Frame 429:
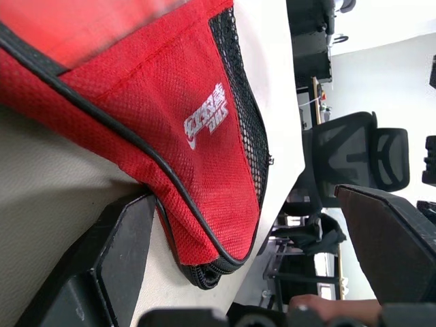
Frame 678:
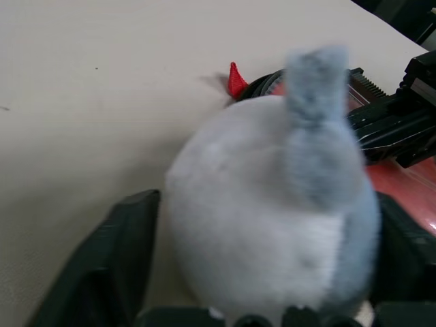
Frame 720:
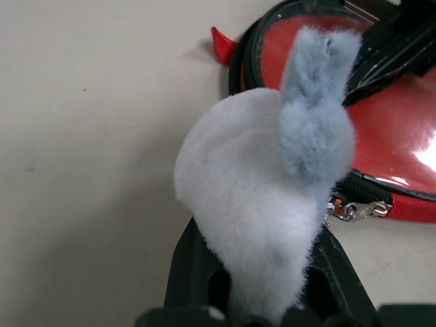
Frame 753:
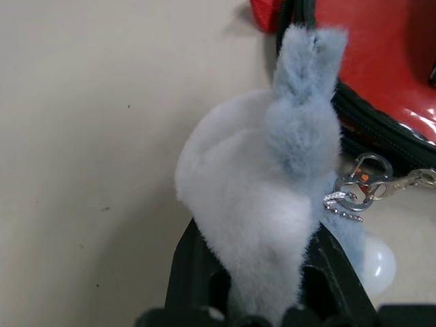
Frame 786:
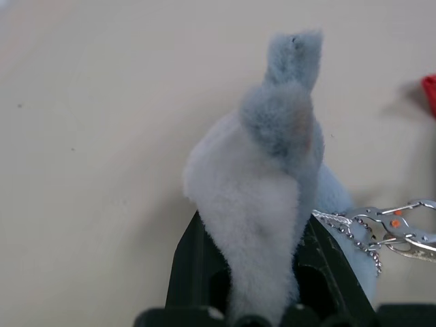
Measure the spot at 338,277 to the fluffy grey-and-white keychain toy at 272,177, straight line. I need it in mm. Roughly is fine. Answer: 26 millimeters
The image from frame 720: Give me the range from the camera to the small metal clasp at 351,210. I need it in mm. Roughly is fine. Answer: 121 millimeters
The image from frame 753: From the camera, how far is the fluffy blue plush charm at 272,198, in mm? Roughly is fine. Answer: 57 millimeters
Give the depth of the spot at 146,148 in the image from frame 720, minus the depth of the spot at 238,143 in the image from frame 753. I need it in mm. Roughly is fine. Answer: 64 millimeters
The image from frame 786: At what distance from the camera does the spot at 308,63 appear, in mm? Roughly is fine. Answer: 70 millimeters
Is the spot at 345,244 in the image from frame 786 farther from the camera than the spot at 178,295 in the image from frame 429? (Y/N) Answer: N
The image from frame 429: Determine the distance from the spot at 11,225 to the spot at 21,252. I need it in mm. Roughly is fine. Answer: 8 millimeters
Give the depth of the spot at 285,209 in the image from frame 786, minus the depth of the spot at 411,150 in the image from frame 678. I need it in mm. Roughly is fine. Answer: -81 millimeters
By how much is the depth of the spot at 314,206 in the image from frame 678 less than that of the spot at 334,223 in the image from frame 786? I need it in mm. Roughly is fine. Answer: 35 millimeters
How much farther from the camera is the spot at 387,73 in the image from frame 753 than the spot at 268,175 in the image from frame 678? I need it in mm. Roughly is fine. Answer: 53 millimeters
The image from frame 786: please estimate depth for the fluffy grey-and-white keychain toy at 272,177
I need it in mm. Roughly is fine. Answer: 62 millimeters
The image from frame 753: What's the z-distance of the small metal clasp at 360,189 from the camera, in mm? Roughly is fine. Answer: 108 millimeters
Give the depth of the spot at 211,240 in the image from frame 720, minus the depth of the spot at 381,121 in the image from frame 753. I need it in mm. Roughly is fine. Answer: -43 millimeters
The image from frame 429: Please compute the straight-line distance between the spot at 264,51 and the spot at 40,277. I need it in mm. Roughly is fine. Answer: 339 millimeters
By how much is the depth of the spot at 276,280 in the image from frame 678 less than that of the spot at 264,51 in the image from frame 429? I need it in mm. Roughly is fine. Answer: 279 millimeters
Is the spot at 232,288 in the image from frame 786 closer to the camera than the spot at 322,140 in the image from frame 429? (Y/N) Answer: Y
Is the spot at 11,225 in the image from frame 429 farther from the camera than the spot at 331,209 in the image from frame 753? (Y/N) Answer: N
